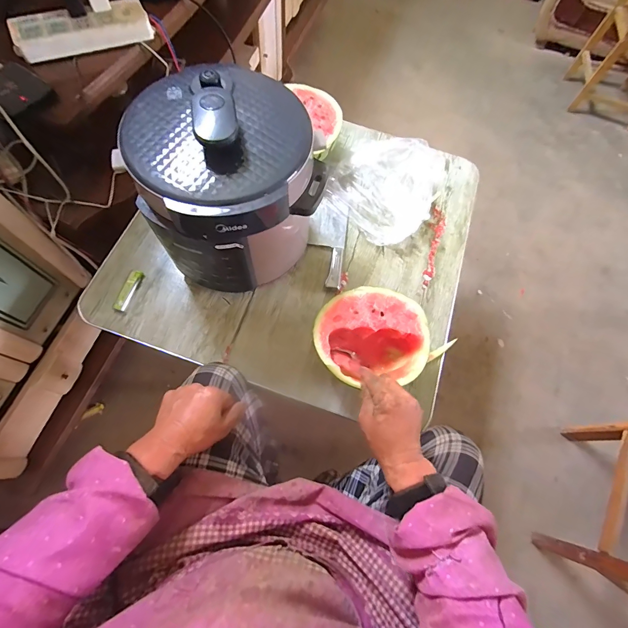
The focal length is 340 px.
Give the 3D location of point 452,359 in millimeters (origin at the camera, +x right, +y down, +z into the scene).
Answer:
(458, 149, 1109)

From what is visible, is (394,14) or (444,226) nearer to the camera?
(444,226)

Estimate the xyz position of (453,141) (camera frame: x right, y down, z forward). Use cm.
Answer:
(60.1, -74.2, 144.6)

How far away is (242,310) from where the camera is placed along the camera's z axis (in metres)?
0.633

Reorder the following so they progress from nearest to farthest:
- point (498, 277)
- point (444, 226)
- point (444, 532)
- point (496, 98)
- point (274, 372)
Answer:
point (444, 532), point (274, 372), point (444, 226), point (498, 277), point (496, 98)

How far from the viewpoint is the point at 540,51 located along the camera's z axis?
1722 mm

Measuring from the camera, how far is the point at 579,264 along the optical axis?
1.205 metres

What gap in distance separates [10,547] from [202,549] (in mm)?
184

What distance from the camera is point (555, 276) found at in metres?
1.246

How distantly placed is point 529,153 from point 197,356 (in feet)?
5.191

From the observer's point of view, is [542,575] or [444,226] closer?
[444,226]

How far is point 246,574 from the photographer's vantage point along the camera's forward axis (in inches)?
13.04

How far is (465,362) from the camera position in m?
1.092

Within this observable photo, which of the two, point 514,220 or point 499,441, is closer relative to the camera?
point 499,441

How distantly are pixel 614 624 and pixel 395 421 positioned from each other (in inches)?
41.71

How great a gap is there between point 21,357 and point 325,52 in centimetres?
158.0

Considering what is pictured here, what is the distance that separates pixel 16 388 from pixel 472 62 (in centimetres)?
225.2

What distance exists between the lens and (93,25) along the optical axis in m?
0.595

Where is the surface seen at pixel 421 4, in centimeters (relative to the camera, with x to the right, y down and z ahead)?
(59.1, -169.9, 183.8)

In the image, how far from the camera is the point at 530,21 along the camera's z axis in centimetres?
179.0

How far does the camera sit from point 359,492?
21.67 inches

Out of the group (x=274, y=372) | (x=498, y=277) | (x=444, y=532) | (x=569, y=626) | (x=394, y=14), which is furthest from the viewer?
(x=394, y=14)

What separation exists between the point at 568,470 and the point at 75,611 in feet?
3.771
